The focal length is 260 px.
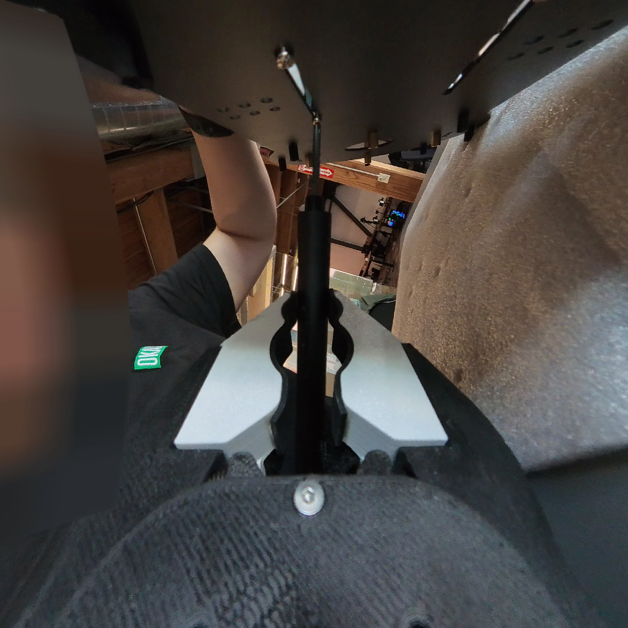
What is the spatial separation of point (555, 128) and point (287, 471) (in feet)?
0.802

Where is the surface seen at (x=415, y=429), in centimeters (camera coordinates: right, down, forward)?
(2.6, 2.9, 6.6)

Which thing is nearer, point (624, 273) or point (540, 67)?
point (624, 273)

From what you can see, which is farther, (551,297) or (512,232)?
(512,232)

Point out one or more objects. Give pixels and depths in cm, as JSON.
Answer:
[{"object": "black screwdriver", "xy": [311, 340], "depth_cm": 13.4}, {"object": "silver screw", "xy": [284, 58], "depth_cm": 6.3}]

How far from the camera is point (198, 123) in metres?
0.214

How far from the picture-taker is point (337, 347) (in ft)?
0.365

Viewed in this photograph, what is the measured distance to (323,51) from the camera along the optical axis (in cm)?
6.6

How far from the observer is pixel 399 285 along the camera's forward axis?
28.8 centimetres

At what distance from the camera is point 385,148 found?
221 millimetres

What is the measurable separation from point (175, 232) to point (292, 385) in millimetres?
3806

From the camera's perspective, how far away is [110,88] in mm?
128

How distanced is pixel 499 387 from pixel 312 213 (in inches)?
3.93

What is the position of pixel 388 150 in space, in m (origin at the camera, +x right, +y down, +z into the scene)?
(0.066, -0.145, 0.234)

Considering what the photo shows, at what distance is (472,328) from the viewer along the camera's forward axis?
109 mm

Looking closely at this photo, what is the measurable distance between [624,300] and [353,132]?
14.8 centimetres

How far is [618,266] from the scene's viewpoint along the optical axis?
58 mm
